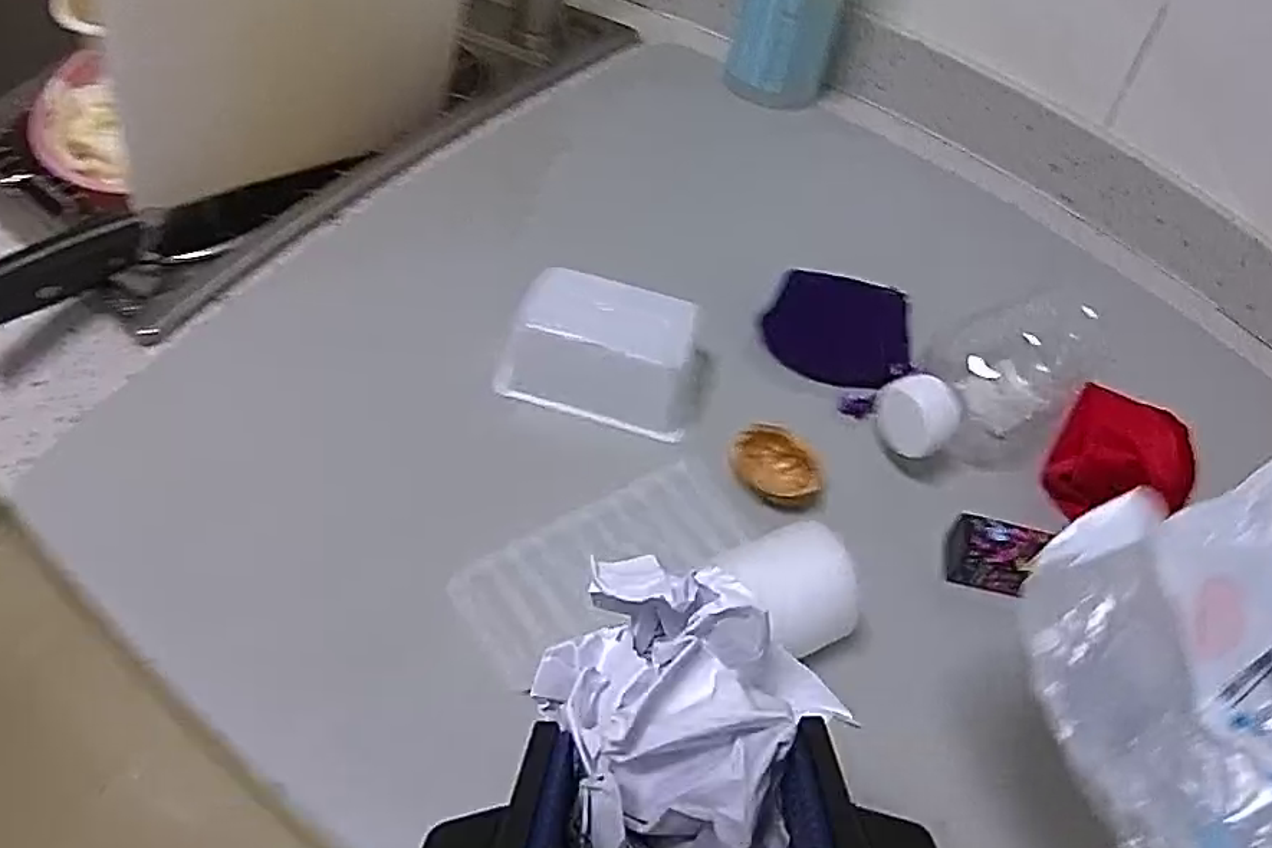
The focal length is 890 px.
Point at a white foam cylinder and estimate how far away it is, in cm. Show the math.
Position in the image: (795, 569)
Edges: (768, 534), (824, 646)
Span in the image = √((824 − 768)² + (646 − 534)²) = 125 px
True span ≈ 4.1 cm
Distance = focal length × true span / span in the image = 890 × 4.1 / 125 = 29.2 cm
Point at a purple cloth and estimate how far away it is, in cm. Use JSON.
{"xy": [842, 329], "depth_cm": 38.8}
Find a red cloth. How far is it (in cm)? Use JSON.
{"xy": [1114, 440], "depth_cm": 33.8}
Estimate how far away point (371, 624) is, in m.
0.293
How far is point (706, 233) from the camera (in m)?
0.433
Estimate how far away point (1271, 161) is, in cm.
40.9
